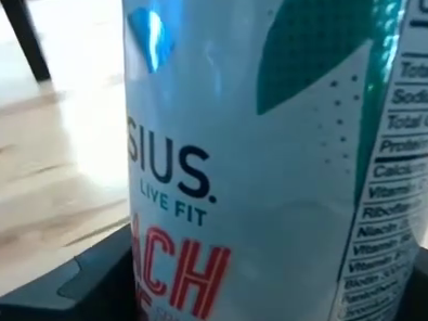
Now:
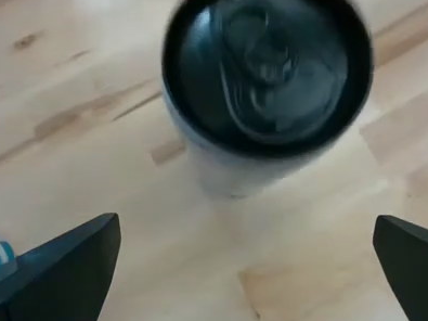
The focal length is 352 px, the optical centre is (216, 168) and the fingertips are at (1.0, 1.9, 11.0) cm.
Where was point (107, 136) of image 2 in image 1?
[46, 265]
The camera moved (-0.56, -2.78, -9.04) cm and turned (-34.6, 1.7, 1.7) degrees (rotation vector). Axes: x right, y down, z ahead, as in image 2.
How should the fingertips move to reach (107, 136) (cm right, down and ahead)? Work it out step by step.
In image 1: (46, 265)
Lens distortion: small
With the camera's turn undone = (46, 265) rotated by (34.6, -1.7, -1.7) degrees = (30, 51)
Shift in y = 51 − 136 = -85 px
Pixels from centre = 51 − 168 = -117 px
Depth = (focal length × move down − pixels from centre × move ahead) / shift = (352 × (-2.78) − (-117) × (-9.04)) / (-85) = (-978.56 − 1057.68) / (-85) = -2036.24 / (-85) = 24.0 cm
Right of the camera = (x − centre x) × depth / focal length = (107 − 216) × 24.0 / 352 = -7.4 cm
Down from the camera = (y − centre y) × depth / focal length = (136 − 168) × 24.0 / 352 = -2.2 cm
Offset = (right, down, depth) − fingertips = (-7.4, -2.2, 24.0) − (1.0, 1.9, 11.0) = (-8.4, -4.1, 13.0) cm
Between the fingers? no
